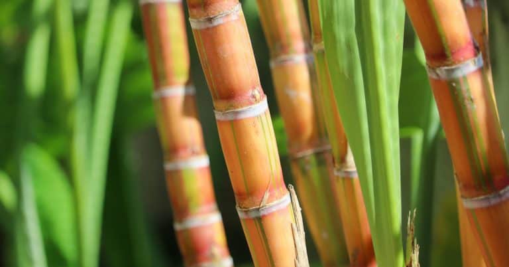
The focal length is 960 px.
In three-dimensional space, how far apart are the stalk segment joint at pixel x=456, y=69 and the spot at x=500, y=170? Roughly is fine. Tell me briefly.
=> Approximately 8 cm.
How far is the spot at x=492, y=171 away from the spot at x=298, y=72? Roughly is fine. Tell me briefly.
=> I'd say 25 cm.
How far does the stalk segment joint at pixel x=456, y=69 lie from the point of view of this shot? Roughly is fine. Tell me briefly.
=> Somewhere near 63 cm.
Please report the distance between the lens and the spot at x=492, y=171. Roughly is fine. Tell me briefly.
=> Maybe 65 cm.
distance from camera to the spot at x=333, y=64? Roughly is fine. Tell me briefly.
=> It's about 67 cm away.
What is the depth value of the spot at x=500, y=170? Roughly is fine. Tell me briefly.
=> The spot at x=500, y=170 sits about 65 cm away.
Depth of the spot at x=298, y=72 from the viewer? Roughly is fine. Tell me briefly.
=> I'd estimate 85 cm.
